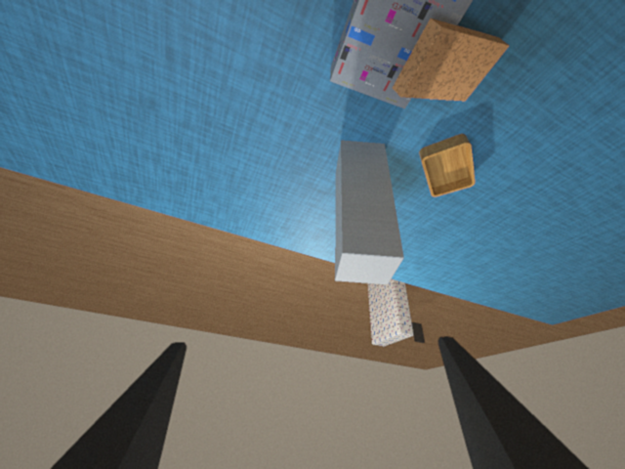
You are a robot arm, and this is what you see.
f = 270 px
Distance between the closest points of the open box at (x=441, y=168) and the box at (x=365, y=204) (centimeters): 5.7
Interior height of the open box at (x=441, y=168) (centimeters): 1.9
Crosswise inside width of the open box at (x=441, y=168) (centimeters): 6.0
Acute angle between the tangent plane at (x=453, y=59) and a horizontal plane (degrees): 30
